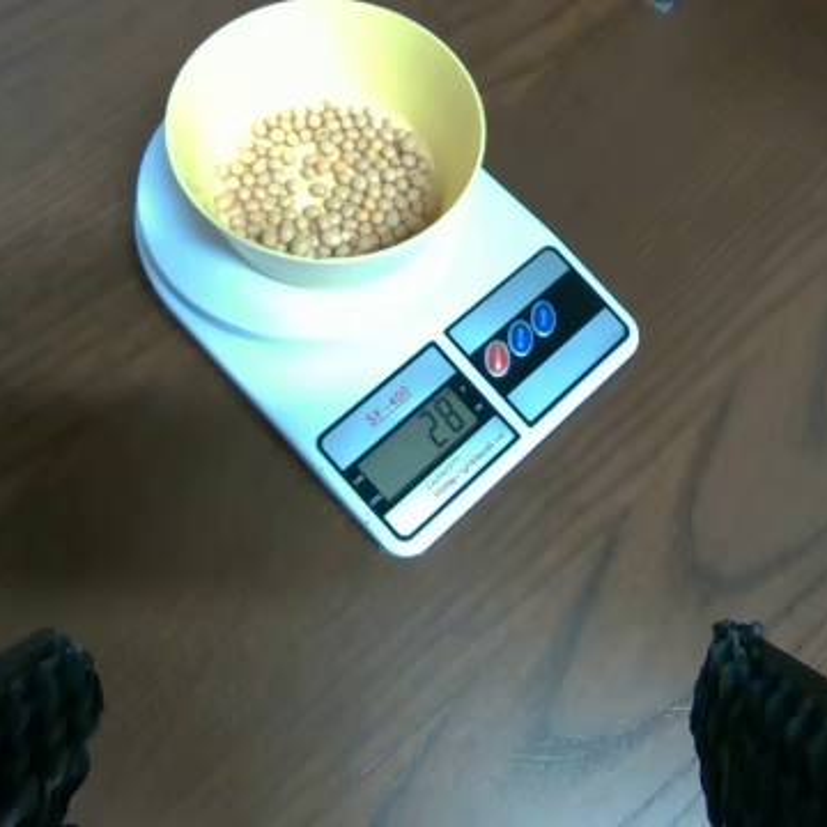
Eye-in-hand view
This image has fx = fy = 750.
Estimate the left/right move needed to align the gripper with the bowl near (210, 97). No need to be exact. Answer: It's 0.08m to the left.
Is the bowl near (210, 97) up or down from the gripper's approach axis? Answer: It's up.
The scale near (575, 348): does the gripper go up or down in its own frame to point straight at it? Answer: It's down in the gripper's frame.
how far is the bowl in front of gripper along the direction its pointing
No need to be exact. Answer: Estimated 0.25m.
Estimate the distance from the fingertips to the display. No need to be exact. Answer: That's about 0.22m.
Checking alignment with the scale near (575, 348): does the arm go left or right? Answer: Right!
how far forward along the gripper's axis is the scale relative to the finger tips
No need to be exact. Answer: Around 0.24m forward.
